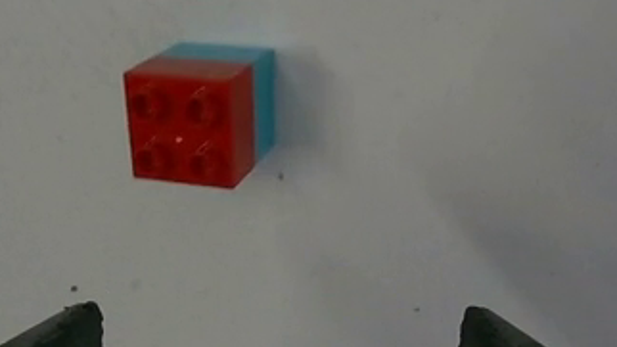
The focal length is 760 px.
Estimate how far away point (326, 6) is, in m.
0.218
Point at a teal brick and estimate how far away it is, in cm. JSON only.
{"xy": [265, 98], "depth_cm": 22.8}
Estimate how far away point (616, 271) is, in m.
0.230
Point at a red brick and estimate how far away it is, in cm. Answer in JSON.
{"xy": [188, 123], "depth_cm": 20.5}
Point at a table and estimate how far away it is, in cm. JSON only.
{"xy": [596, 4], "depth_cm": 19.8}
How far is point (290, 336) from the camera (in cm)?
27.4
